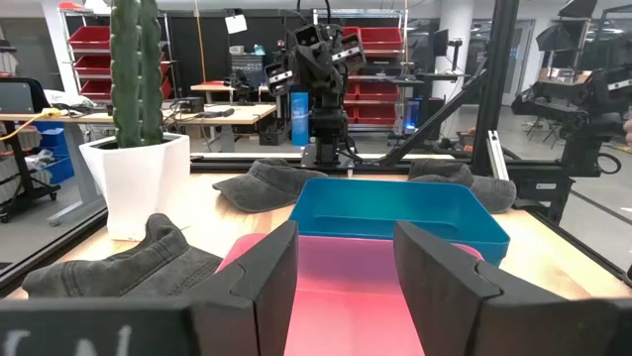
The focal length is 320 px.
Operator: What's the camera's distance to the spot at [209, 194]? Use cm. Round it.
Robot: Around 64 centimeters.
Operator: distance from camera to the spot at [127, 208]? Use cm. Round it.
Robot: Around 46 centimeters.
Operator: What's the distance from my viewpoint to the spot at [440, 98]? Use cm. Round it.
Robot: Around 346 centimeters.
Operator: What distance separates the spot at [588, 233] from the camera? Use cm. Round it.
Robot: Around 205 centimeters.
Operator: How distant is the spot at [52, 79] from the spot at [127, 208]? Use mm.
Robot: Around 4199 millimeters.
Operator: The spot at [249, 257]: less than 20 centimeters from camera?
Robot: Yes.
